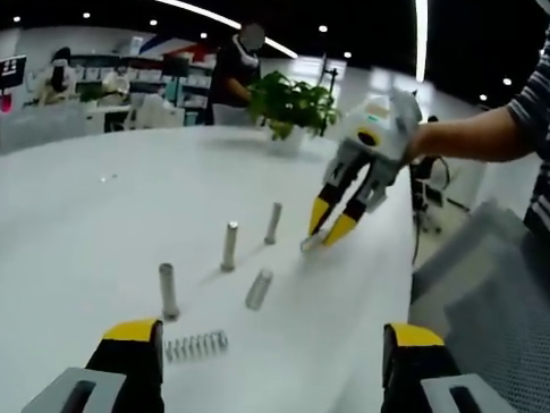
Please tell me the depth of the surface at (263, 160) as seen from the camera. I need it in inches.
31.1 in
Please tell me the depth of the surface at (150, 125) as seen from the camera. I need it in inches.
98.5 in
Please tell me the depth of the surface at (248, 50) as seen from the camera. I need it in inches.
53.1 in
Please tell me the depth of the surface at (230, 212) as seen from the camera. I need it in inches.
15.7 in
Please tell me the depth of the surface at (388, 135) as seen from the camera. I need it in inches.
8.5 in
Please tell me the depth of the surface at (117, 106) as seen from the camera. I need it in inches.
98.1 in
